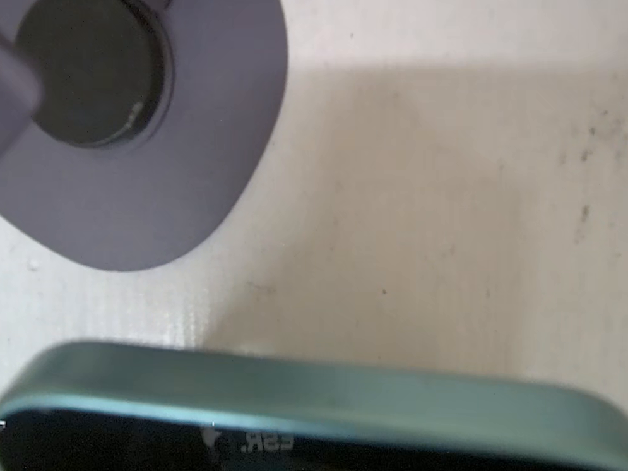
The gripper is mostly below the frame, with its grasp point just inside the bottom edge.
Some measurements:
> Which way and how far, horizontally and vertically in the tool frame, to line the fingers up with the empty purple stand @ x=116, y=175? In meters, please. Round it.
Move the gripper 0.05 meters left and 0.05 meters up.
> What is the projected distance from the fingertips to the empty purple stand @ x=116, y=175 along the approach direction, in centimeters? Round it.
About 3 centimeters along the axis.
